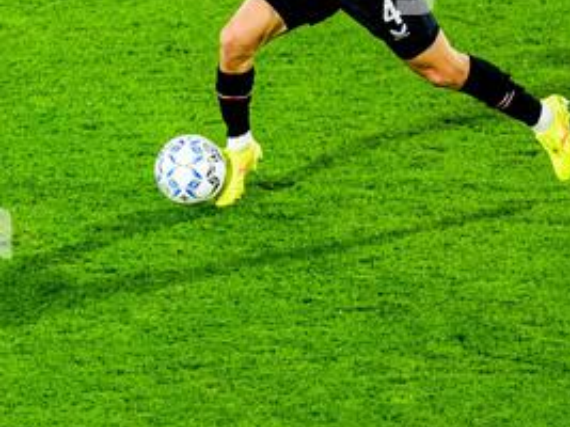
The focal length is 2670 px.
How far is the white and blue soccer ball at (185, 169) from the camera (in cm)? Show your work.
Edges: (153, 169), (226, 169)
True size: about 30.3 cm
Apparent size = 226 - 153 = 73 px
Depth = focal length * true size / apparent size = 2670 * 30.3 / 73 = 1108.2 cm
